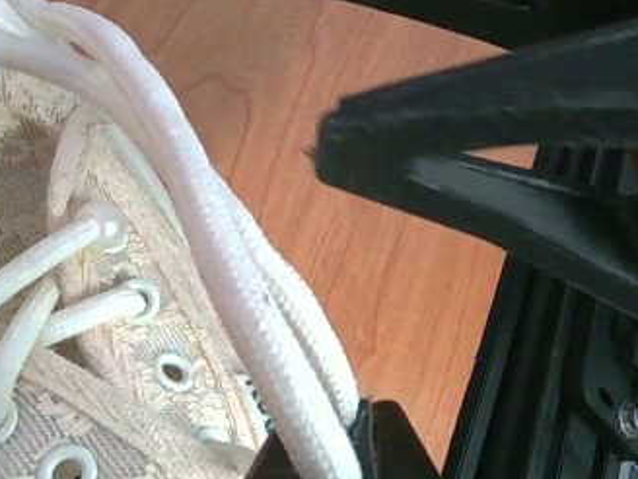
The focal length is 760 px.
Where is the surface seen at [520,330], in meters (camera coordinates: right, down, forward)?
(0.083, 0.037, 0.317)

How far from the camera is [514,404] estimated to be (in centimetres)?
30.3

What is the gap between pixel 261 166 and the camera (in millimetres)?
247

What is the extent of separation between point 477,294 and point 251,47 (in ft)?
0.428

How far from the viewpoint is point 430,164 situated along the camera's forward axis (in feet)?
0.400

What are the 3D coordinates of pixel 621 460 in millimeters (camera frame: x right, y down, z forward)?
(132, 96, 335)

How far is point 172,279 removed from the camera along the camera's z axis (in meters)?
0.156

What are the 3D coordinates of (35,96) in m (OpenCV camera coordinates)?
(-0.058, -0.030, 0.156)

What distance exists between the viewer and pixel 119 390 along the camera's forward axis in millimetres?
135

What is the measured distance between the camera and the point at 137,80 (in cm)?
9.9

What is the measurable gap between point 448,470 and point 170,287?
0.519 ft

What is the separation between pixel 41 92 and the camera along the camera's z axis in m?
0.156

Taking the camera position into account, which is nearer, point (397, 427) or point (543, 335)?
point (397, 427)

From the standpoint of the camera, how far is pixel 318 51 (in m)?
0.276

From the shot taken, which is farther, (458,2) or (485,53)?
(485,53)

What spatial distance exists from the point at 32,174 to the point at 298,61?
0.133 m

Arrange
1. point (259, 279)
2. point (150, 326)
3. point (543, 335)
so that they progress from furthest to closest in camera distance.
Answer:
point (543, 335) > point (150, 326) > point (259, 279)

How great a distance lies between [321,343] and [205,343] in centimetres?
6.8

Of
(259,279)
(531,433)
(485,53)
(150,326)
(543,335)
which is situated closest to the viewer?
(259,279)

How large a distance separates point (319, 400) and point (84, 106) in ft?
0.329

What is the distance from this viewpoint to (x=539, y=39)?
0.171 m

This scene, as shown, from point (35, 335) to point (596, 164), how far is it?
0.316 metres

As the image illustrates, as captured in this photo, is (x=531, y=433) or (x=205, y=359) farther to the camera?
(x=531, y=433)
